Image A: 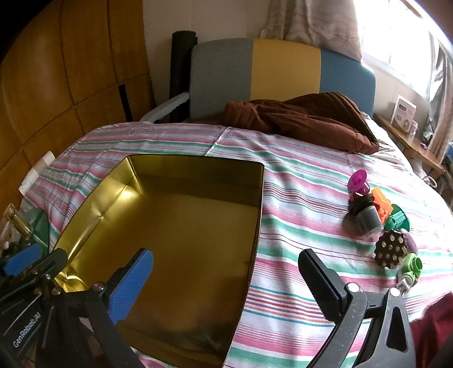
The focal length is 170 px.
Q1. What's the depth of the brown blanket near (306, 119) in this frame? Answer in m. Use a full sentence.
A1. The brown blanket near (306, 119) is at a depth of 0.407 m.

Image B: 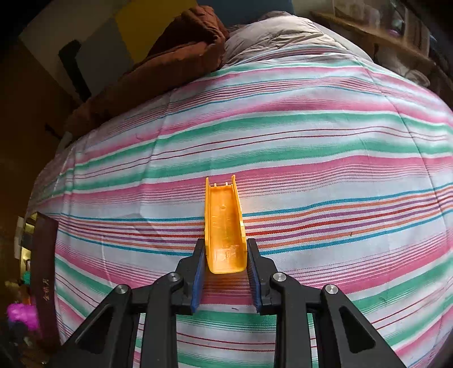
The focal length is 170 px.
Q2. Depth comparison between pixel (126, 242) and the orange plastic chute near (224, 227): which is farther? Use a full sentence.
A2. Between pixel (126, 242) and the orange plastic chute near (224, 227), the one lying at greater depth is pixel (126, 242).

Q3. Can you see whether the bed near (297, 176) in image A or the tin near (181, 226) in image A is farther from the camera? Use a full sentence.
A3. Of the bed near (297, 176) in image A and the tin near (181, 226) in image A, the one sitting further away is the bed.

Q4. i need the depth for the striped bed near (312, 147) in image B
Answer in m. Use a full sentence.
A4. The distance between the camera and the striped bed near (312, 147) in image B comes out to 0.140 m.

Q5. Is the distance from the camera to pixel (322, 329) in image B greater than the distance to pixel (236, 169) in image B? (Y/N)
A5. N.

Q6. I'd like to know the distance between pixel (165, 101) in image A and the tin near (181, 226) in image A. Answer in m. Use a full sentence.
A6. The tin near (181, 226) in image A lies at a distance from pixel (165, 101) in image A of about 1.388 m.

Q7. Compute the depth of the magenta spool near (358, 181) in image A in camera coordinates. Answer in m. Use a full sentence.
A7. The camera is separated from the magenta spool near (358, 181) in image A by 0.281 m.

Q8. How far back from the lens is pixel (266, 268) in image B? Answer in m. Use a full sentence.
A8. The z-distance from the camera to pixel (266, 268) in image B is 0.086 m.

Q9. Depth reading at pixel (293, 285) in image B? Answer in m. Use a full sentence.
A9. The distance between the lens and pixel (293, 285) in image B is 0.070 m.

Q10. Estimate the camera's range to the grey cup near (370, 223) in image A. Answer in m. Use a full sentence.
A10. The grey cup near (370, 223) in image A lies at roughly 0.208 m from the camera.

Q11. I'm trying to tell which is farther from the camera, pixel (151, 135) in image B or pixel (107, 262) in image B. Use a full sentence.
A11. When pixel (151, 135) in image B and pixel (107, 262) in image B are compared by camera distance, the farther is pixel (151, 135) in image B.

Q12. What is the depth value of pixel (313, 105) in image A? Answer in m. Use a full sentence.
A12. Looking through the camera, pixel (313, 105) in image A is about 0.525 m away.

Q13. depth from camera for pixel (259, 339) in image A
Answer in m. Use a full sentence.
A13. Seen from the camera, pixel (259, 339) in image A lies at a depth of 0.137 m.

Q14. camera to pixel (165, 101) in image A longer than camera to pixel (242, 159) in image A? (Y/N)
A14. Y.

